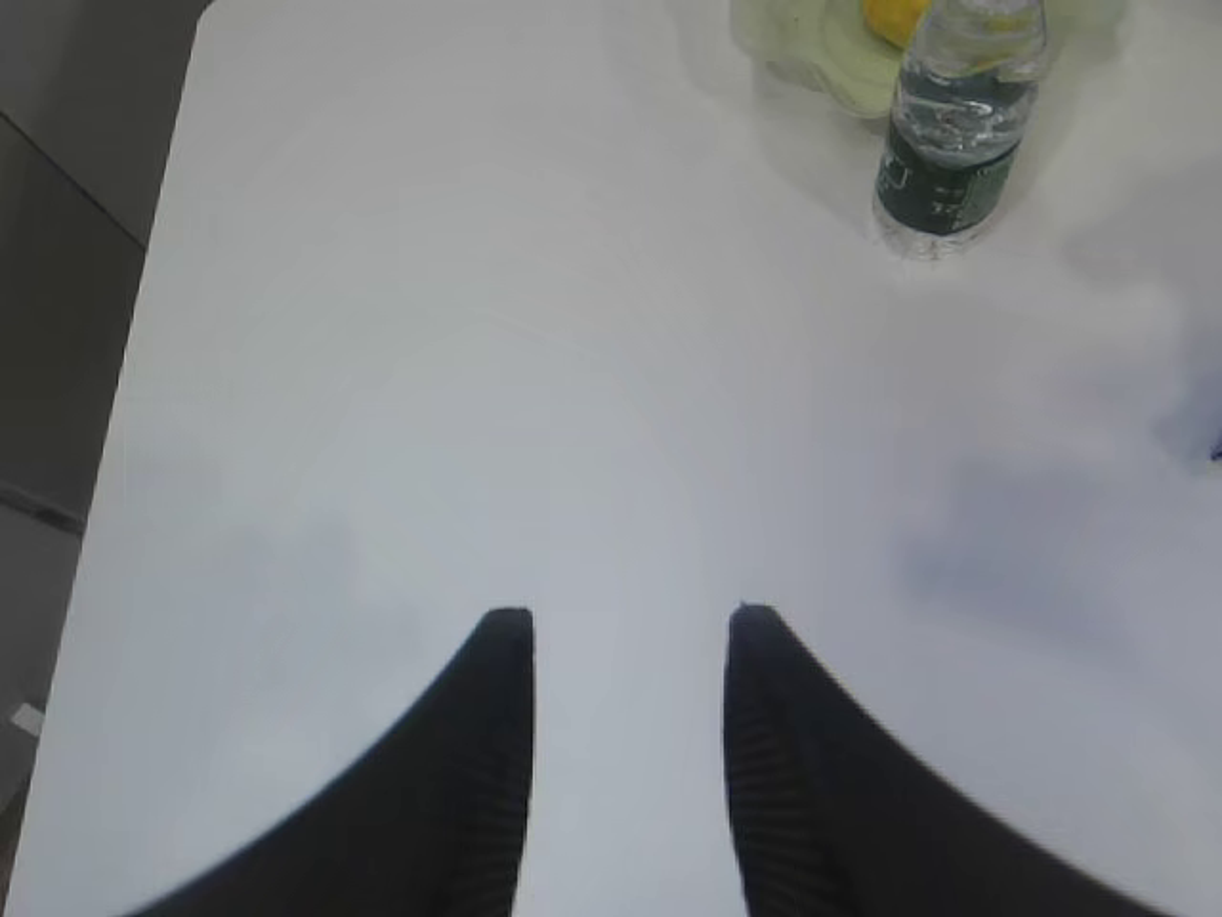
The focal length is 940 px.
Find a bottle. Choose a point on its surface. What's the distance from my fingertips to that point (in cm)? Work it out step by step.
Where the fingertips would meet: pixel (631, 674), depth ≈ 12.0 cm
Bottle: pixel (978, 52), depth ≈ 38.2 cm
Forward = object depth - fingertip depth = 38.2 - 12.0 = 26.2 cm
Right of the fingertips ≈ 14.5 cm
Down from the fingertips ≈ -18.3 cm
Distance = sqrt(forward^2 + right^2 + down^2) = sqrt(26.2^2 + 14.5^2 + (-18.3)^2) = 35.1 cm
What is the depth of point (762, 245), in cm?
51.0
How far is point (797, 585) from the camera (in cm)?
43.4
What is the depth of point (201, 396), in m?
0.519
